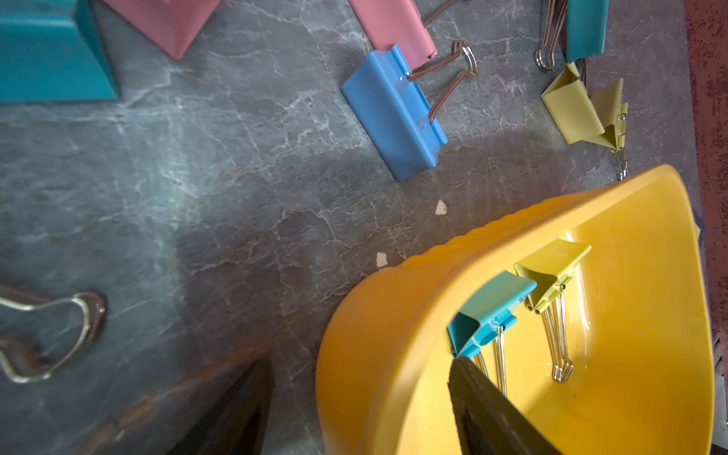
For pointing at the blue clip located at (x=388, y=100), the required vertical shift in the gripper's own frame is up.
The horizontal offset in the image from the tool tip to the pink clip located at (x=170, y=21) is 6 cm to the left.
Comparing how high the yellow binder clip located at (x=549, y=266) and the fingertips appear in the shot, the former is higher.
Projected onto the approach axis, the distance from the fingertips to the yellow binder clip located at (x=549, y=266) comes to 8 cm.
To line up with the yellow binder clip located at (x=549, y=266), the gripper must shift right.
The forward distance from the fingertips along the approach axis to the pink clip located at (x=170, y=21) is 3 cm.
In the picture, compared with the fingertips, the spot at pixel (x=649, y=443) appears lower.
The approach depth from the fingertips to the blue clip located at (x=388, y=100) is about 5 cm.
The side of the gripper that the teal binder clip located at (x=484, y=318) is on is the right.
